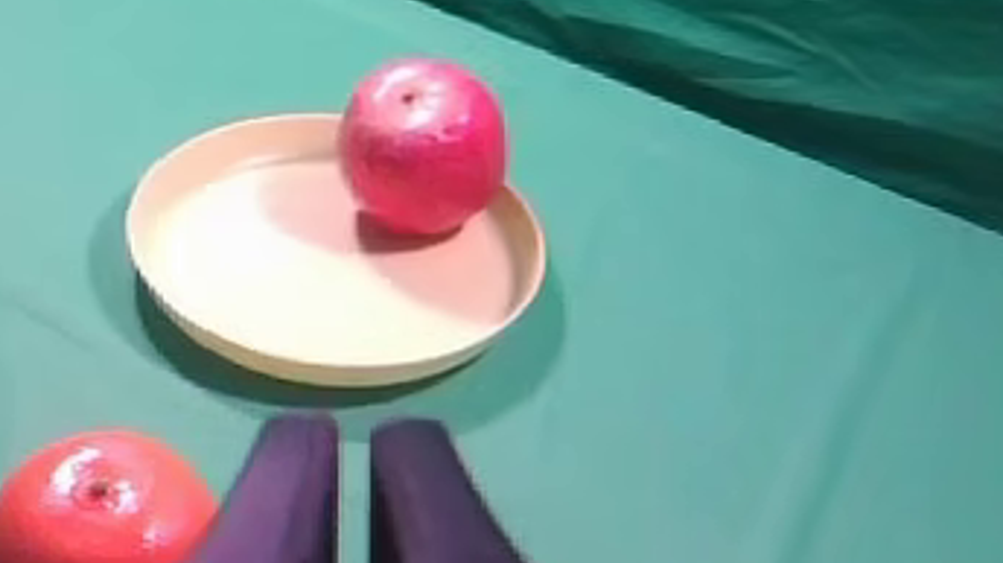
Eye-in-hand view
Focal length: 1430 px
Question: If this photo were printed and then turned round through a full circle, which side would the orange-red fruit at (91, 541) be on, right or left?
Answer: Left

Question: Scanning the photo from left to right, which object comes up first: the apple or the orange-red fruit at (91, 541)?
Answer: The orange-red fruit

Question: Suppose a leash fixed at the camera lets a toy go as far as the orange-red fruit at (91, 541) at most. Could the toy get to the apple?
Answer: No

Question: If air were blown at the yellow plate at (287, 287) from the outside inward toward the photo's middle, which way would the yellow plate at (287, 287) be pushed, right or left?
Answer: Right

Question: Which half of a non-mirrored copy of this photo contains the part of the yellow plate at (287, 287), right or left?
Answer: Left

